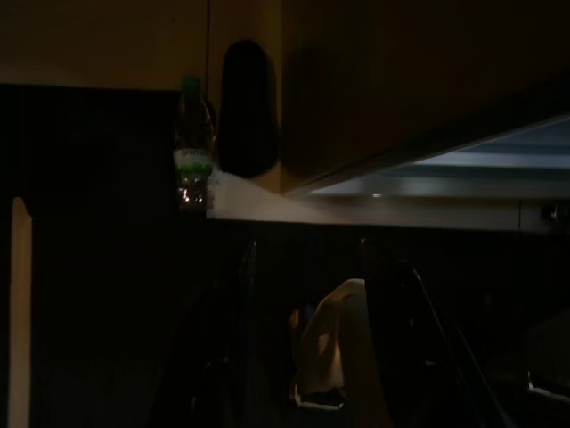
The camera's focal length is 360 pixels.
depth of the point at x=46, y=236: 55.6 cm.
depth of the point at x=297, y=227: 61.7 cm.
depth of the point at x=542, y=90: 8.5 cm.
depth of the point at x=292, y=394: 59.8 cm.
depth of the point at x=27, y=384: 55.4 cm.
